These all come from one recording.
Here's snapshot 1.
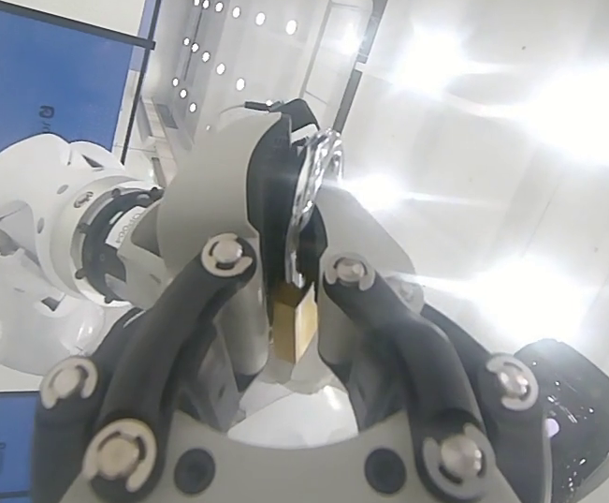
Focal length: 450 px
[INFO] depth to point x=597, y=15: 4.68 m
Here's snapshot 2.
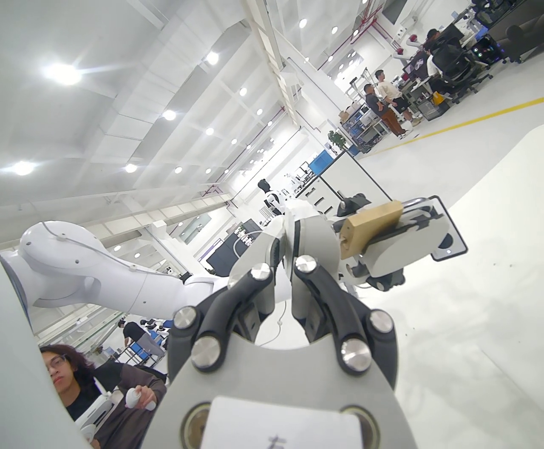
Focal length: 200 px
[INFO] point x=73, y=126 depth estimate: 2.53 m
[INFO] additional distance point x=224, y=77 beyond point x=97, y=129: 1.22 m
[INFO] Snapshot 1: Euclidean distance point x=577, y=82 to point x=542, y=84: 0.38 m
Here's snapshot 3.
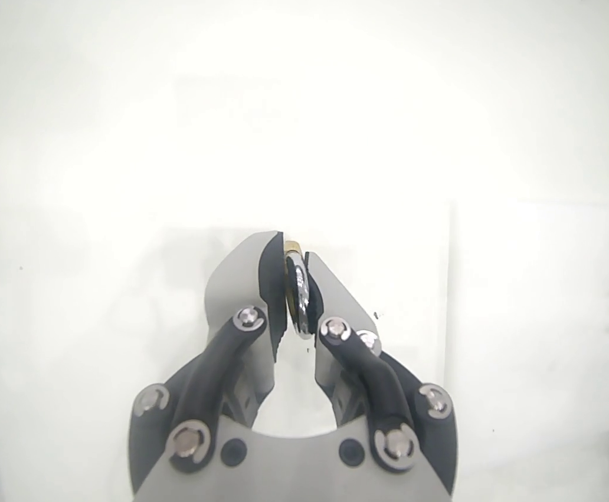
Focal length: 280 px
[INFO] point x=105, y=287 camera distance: 0.51 m
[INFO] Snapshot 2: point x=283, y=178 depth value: 6.26 m
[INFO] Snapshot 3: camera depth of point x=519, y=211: 0.62 m
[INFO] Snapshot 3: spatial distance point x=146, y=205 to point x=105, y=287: 0.17 m
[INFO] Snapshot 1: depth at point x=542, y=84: 5.06 m
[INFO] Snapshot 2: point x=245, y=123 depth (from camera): 5.81 m
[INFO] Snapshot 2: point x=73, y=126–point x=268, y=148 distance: 4.83 m
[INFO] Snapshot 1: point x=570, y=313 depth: 4.80 m
